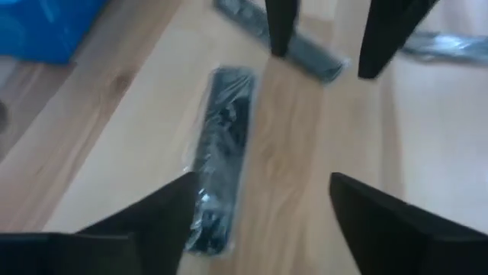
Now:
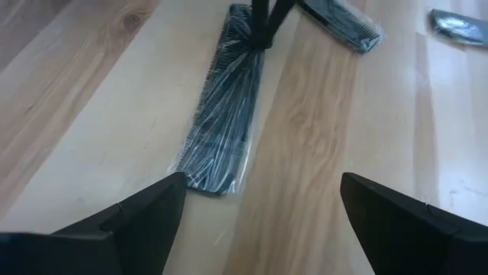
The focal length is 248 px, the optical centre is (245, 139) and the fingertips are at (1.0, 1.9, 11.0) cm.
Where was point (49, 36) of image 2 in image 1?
[52, 108]
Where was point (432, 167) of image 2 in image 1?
[399, 188]
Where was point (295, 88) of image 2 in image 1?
[264, 124]
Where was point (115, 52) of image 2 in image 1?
[108, 112]
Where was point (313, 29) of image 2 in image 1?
[280, 65]
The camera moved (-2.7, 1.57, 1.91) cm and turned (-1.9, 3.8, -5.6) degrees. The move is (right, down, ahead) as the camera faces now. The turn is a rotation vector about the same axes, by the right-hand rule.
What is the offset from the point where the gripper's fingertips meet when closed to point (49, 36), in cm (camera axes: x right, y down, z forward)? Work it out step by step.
Same point in image 1: (52, 108)
Lens distortion: small
Corrected for the turn = (52, 108) rotated by (1.9, -3.8, 5.6) degrees = (28, 77)
Parallax in y = 77 - 36 = 41 px
Pixels from centre = 77 - 139 = -62 px
Depth = (focal length · move down - pixels from centre · move ahead) / parallax = (248 · 1.57 - (-62) · 1.91) / 41 = (389.36 - (-118.42)) / 41 = 507.78 / 41 = 12.4 cm
Right of the camera ≈ -10.0 cm
Down from the camera ≈ -5.3 cm
Offset = (right, down, depth) - fingertips = (-10.0, -5.3, 12.4) - (1.0, 1.9, 11.0) = (-11.0, -7.2, 1.4) cm
Would closing now pinch that exact spot? no
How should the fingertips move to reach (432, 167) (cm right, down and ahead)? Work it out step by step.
Same point in image 1: (399, 188)
Lens distortion: small
Corrected for the turn = (399, 188) rotated by (1.9, -3.8, 5.6) degrees = (371, 191)
Parallax in x = 371 - 432 = -61 px
Pixels from centre = 371 - 245 = 126 px
Depth = (focal length · move right - pixels from centre · move ahead) / parallax = (248 · (-2.7) - 126 · 1.91) / (-61) = (-669.6 - 240.66) / (-61) = -910.26 / (-61) = 14.9 cm
Right of the camera ≈ 11.4 cm
Down from the camera ≈ 1.7 cm
Offset = (right, down, depth) - fingertips = (11.4, 1.7, 14.9) - (1.0, 1.9, 11.0) = (10.4, -0.2, 3.9) cm
Would closing now pinch that exact spot? no
